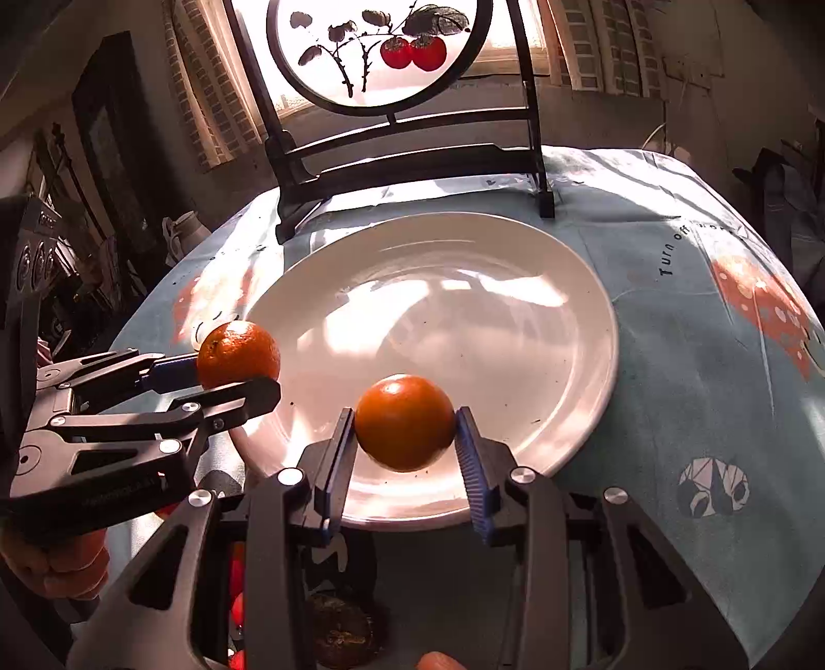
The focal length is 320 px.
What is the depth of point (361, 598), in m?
0.112
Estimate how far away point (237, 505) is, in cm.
6.7
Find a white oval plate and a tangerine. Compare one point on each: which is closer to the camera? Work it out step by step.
White oval plate: pixel (482, 305), depth: about 22.2 cm
Tangerine: pixel (405, 419), depth: about 10.1 cm
Depths: 10.1 < 22.2
Answer: tangerine
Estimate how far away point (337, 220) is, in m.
0.388
